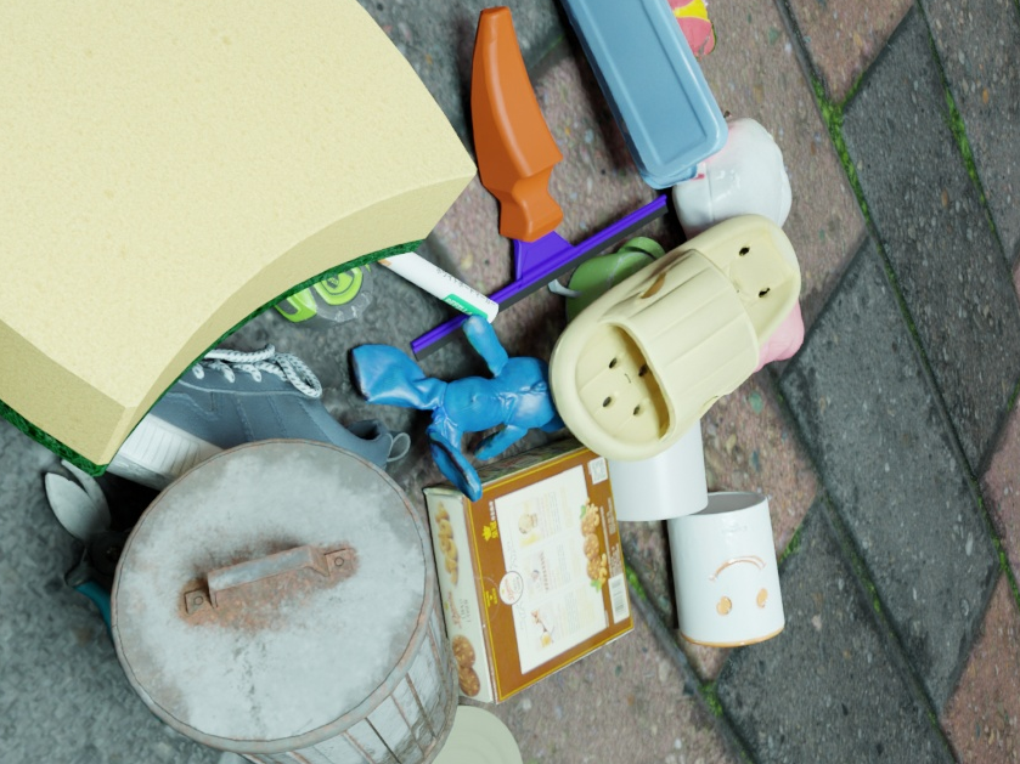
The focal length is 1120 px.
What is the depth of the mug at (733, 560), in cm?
88.3
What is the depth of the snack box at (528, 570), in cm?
76.0
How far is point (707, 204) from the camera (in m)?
0.849
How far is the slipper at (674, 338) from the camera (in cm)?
74.9
